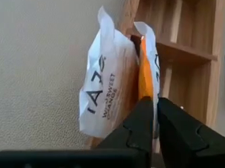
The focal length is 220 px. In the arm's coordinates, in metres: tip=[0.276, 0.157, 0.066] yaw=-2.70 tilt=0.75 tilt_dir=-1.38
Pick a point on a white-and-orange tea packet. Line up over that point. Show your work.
White-and-orange tea packet: pixel (146, 62)
Spot straight below the gripper: (127, 127)
Error right in the image ~ -0.008 m, ignoring height (the point only appears right of the landing spot because of the viewpoint)
Error up in the image ~ 0.019 m
Image right, in the arm's axes = (cos(yaw), sin(yaw)) = (cos(-2.70), sin(-2.70)) = (-0.904, -0.427)
Image up, in the arm's axes = (-sin(yaw), cos(yaw)) = (0.427, -0.904)
Move = error right * image right + error up * image up = -0.008 * (-0.904, -0.427) + 0.019 * (0.427, -0.904) = (0.015, -0.014) m
New position = tip + move = (0.276, 0.157) + (0.015, -0.014) = (0.291, 0.143) m
Distance to move = sqrt(0.015**2 + (-0.014)**2) = 0.021 m
Lined up to begin with (within 0.02 m)? 0.021 >= 0.02, so no
